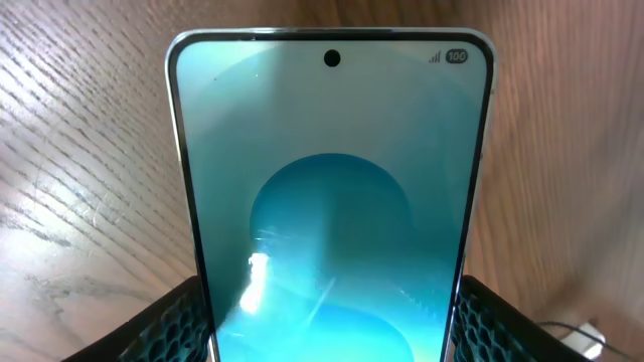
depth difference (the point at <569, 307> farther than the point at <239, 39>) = 40 cm
